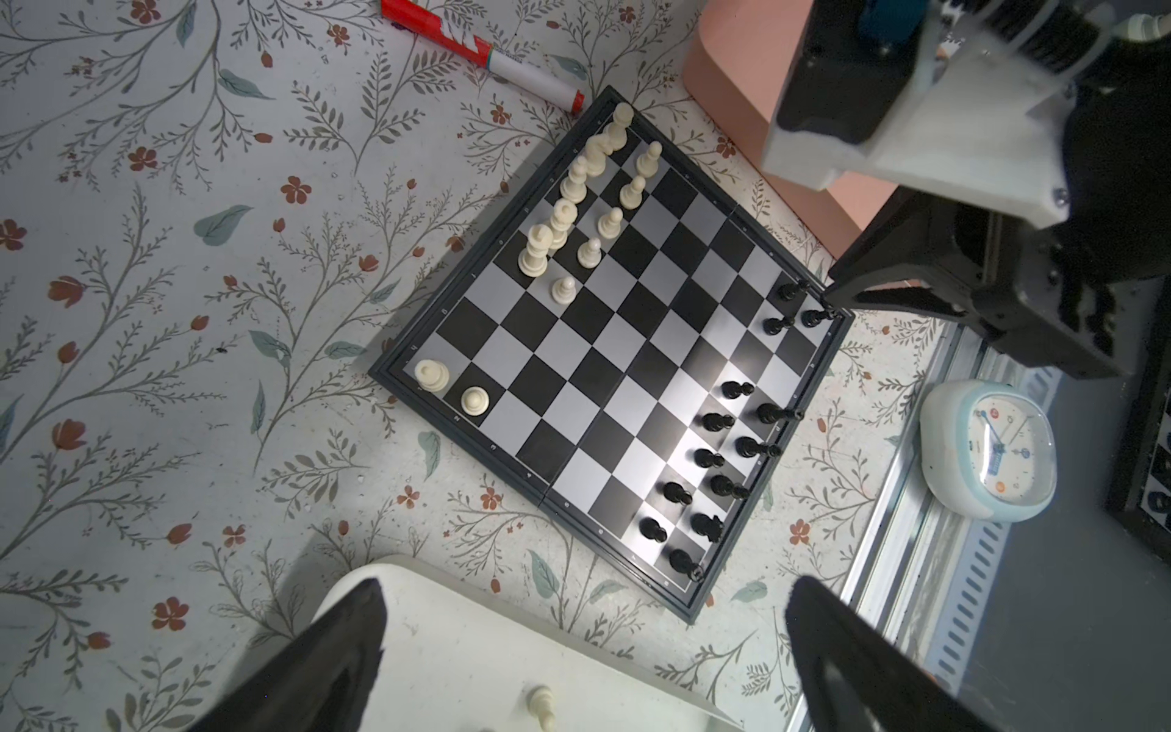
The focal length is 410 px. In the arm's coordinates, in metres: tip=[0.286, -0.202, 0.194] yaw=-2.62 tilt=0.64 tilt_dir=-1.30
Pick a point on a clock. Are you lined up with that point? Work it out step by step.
Clock: pixel (990, 455)
Spot straight below the gripper: (531, 498)
Offset right in the image ≈ 0.357 m
Offset up in the image ≈ 0.020 m
Image right, in the arm's axes = (cos(yaw), sin(yaw)) = (cos(-2.62), sin(-2.62)) = (-0.867, -0.498)
Image up, in the arm's axes = (-sin(yaw), cos(yaw)) = (0.498, -0.867)
Move = offset right · image right + offset up · image up = 0.357 · (-0.867, -0.498) + 0.020 · (0.498, -0.867) = (-0.300, -0.195) m
Target = tip + move = (0.286, -0.202) + (-0.300, -0.195) = (-0.014, -0.397) m
Distance to move = √((-0.300)² + (-0.195)²) = 0.358 m
Lined up (within 0.02 m)? 0.358 ≥ 0.02, so no
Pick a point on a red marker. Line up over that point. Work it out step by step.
Red marker: pixel (555, 87)
Spot straight below the gripper: (531, 498)
Offset right in the image ≈ 0.013 m
Offset up in the image ≈ 0.265 m
Image right, in the arm's axes = (cos(yaw), sin(yaw)) = (cos(-2.62), sin(-2.62)) = (-0.867, -0.498)
Image up, in the arm's axes = (-sin(yaw), cos(yaw)) = (0.498, -0.867)
Move = offset right · image right + offset up · image up = 0.013 · (-0.867, -0.498) + 0.265 · (0.498, -0.867) = (0.121, -0.236) m
Target = tip + move = (0.286, -0.202) + (0.121, -0.236) = (0.407, -0.438) m
Distance to move = √(0.121² + (-0.236)²) = 0.265 m
Lined up before the move (within 0.02 m)? 0.265 ≥ 0.02, so no
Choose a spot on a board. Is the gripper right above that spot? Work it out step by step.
Board: pixel (599, 374)
Spot straight below the gripper: (531, 498)
Offset right in the image ≈ 0.043 m
Offset up in the image ≈ 0.072 m
Image right, in the arm's axes = (cos(yaw), sin(yaw)) = (cos(-2.62), sin(-2.62)) = (-0.867, -0.498)
Image up, in the arm's axes = (-sin(yaw), cos(yaw)) = (0.498, -0.867)
Move = offset right · image right + offset up · image up = 0.043 · (-0.867, -0.498) + 0.072 · (0.498, -0.867) = (-0.001, -0.084) m
Target = tip + move = (0.286, -0.202) + (-0.001, -0.084) = (0.285, -0.286) m
Distance to move = √((-0.001)² + (-0.084)²) = 0.084 m
Lined up (within 0.02 m)? 0.084 ≥ 0.02, so no
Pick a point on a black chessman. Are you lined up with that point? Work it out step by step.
Black chessman: pixel (734, 390)
Spot straight below the gripper: (531, 498)
Offset right in the image ≈ 0.137 m
Offset up in the image ≈ 0.064 m
Image right, in the arm's axes = (cos(yaw), sin(yaw)) = (cos(-2.62), sin(-2.62)) = (-0.867, -0.498)
Image up, in the arm's axes = (-sin(yaw), cos(yaw)) = (0.498, -0.867)
Move = offset right · image right + offset up · image up = 0.137 · (-0.867, -0.498) + 0.064 · (0.498, -0.867) = (-0.087, -0.124) m
Target = tip + move = (0.286, -0.202) + (-0.087, -0.124) = (0.199, -0.326) m
Distance to move = √((-0.087)² + (-0.124)²) = 0.151 m
Lined up (within 0.02 m)? 0.151 ≥ 0.02, so no
